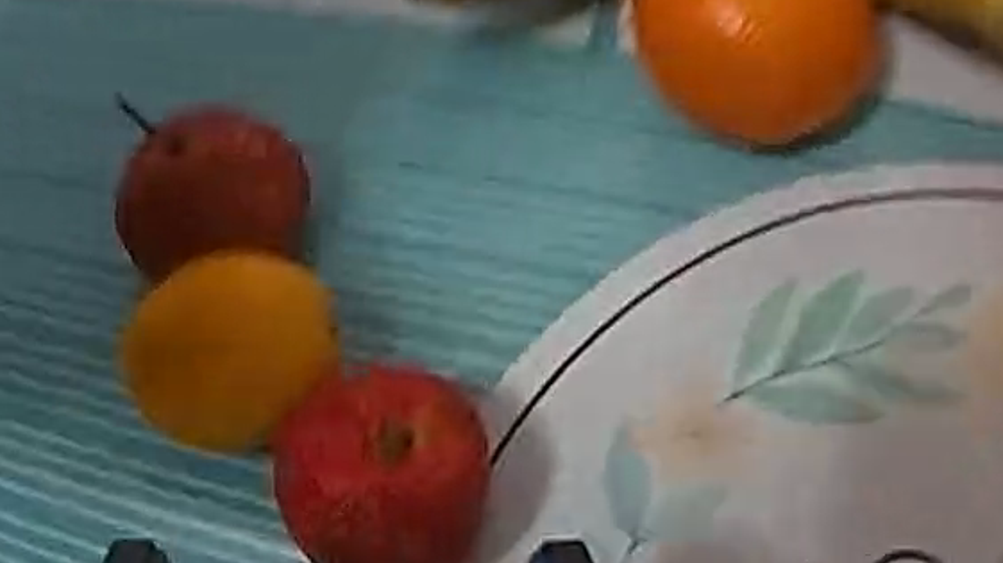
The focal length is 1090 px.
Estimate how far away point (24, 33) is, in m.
0.248
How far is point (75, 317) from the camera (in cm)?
20.5
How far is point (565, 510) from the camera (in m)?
0.169
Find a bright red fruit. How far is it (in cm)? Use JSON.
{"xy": [387, 454], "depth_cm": 15.0}
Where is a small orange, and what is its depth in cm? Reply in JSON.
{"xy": [753, 18], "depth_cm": 17.1}
